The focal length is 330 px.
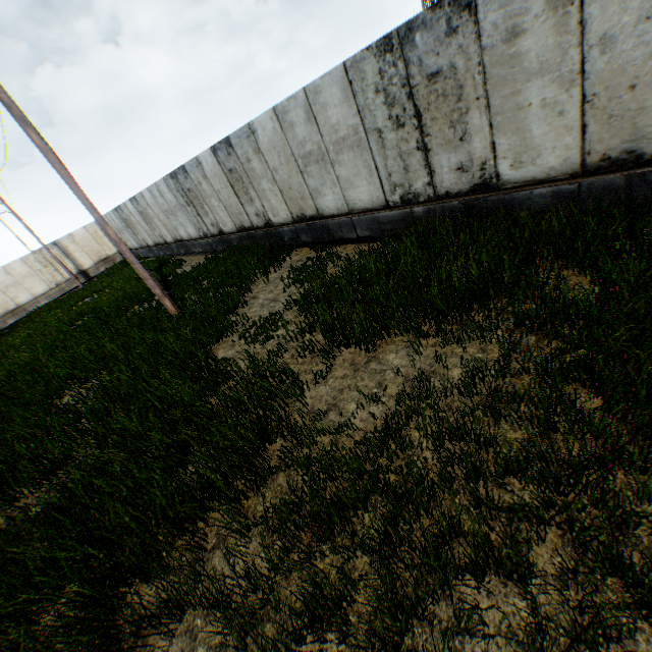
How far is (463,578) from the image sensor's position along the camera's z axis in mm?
2318

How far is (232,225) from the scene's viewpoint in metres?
13.0

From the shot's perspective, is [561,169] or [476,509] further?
[561,169]

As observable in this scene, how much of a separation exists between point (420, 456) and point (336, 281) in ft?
15.9

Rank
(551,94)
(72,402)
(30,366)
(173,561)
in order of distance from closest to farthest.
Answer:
(173,561), (551,94), (72,402), (30,366)

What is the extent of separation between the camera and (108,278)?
71.3ft

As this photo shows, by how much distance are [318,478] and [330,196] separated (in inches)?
285

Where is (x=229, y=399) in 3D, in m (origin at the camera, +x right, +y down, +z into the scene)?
(-1.51, 1.16, 5.12)

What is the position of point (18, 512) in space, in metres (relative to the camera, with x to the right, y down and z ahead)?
(-5.23, 3.18, 5.55)

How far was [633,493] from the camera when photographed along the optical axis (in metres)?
2.52

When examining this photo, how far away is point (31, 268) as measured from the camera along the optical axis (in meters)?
25.1

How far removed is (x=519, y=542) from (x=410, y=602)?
0.99 m

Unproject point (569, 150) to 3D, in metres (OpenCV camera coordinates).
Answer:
(3.72, -2.68, 4.97)

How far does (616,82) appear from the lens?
423cm

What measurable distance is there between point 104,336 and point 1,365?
757 cm

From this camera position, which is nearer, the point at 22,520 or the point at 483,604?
the point at 483,604

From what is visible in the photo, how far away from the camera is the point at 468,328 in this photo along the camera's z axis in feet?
14.8

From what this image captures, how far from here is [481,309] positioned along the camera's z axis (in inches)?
181

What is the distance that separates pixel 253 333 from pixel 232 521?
4.15 m

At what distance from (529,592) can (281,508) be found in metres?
2.16

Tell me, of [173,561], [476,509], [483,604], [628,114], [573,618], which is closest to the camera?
[573,618]

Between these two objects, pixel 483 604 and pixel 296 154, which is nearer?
pixel 483 604

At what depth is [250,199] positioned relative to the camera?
1109cm
